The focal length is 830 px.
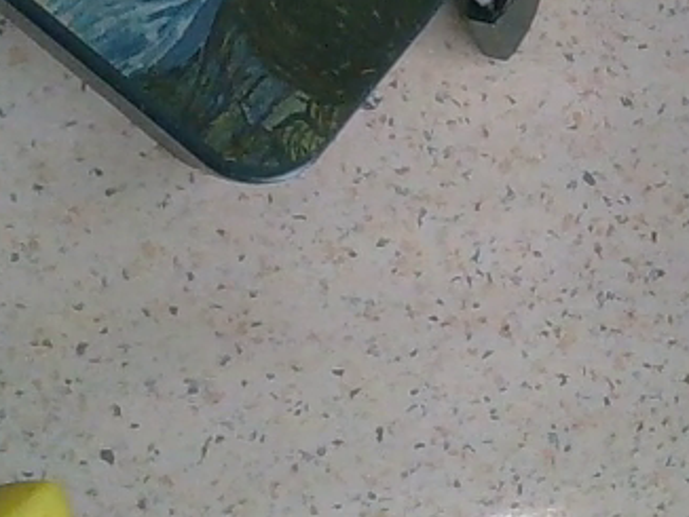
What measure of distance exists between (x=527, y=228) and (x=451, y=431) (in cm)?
6.3

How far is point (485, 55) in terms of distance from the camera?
231 millimetres

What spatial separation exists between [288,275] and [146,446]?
0.057 metres

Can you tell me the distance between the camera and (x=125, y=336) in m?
0.212

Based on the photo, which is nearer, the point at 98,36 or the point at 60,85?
the point at 98,36

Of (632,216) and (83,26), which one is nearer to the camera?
(83,26)

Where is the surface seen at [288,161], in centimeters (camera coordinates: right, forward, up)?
(-1.0, 14.4, 1.7)

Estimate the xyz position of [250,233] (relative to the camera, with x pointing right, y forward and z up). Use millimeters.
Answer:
(-25, 218, 7)

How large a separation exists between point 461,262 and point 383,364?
0.036 m

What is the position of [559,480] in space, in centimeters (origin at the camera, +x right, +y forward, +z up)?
(6.5, 25.0, -6.7)

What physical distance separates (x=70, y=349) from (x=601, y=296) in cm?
15.2

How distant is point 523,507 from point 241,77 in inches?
6.56

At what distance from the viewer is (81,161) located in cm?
20.5

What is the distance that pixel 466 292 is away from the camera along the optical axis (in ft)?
0.775

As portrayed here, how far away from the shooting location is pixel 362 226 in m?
0.226

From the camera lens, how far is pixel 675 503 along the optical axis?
0.860ft

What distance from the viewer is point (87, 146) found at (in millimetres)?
205

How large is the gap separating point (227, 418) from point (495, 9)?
12.7cm

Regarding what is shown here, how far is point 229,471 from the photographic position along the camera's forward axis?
0.223m

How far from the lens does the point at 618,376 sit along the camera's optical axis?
25.2 centimetres

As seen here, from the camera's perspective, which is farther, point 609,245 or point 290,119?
point 609,245
